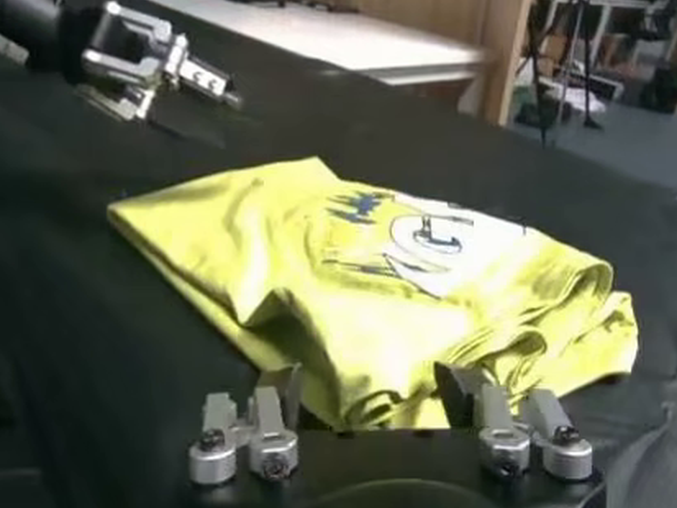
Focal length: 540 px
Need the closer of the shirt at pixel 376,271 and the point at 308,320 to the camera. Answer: The closer one is the point at 308,320.
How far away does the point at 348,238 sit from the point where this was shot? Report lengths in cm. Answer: It's roughly 33.1 centimeters from the lens.
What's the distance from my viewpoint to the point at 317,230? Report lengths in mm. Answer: Depth: 339 millimeters.
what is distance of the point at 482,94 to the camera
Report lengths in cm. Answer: I'd say 135.8 centimeters.
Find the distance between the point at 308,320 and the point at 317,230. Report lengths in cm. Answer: About 9.6 centimeters, straight-line.
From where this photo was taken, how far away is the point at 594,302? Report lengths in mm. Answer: The point at 594,302 sits about 288 millimeters away.
